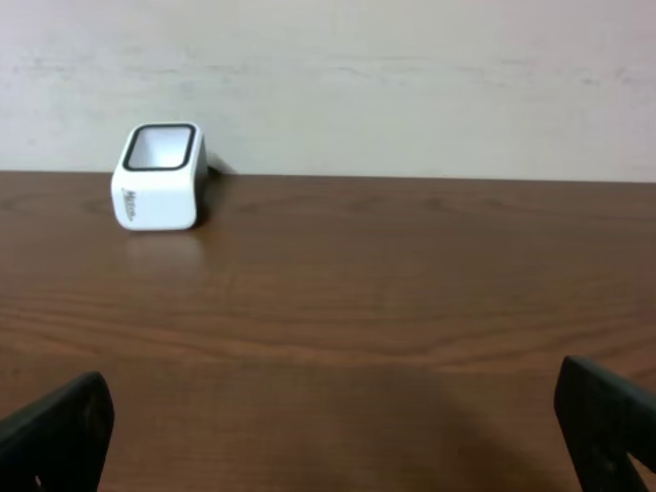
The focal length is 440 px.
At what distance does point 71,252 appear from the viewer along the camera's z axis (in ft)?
1.467

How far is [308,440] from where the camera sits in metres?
0.267

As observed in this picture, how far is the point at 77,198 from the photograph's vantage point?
1.811 ft

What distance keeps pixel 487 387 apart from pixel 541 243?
21.9 centimetres

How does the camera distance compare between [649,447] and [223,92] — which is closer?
[649,447]

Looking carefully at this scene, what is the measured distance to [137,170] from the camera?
18.19 inches

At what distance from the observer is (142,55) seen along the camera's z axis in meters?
0.541

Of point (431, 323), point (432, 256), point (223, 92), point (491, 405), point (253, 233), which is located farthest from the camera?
point (223, 92)

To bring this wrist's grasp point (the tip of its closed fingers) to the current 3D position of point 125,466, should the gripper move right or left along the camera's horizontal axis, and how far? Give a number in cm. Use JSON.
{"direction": "left", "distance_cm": 11.6}

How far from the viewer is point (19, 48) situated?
54.5 centimetres

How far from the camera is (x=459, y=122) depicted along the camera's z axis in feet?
1.840

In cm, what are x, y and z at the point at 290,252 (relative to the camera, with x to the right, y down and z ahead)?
(-3.8, 0.6, 44.6)

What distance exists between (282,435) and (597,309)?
279 mm

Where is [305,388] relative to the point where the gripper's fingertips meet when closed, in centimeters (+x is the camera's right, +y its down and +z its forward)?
(-1.4, 6.2, 20.5)

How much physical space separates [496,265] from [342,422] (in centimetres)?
23.1

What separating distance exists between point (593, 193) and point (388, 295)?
13.91 inches

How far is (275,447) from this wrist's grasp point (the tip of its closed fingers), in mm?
191

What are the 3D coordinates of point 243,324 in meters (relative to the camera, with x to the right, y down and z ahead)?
(-0.067, 0.063, 0.356)

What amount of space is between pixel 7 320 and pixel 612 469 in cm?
42.4

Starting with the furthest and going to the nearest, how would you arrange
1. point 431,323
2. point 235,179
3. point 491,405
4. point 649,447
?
point 235,179 > point 431,323 > point 491,405 > point 649,447

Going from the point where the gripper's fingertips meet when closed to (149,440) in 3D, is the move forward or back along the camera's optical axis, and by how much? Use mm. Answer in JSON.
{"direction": "forward", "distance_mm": 172}

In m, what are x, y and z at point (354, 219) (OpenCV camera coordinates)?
(0.030, -0.030, 0.504)

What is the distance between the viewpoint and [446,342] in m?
0.337

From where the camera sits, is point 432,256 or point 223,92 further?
point 223,92

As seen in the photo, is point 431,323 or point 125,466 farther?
point 431,323

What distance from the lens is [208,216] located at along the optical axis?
1.681 feet

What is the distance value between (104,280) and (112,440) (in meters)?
0.180
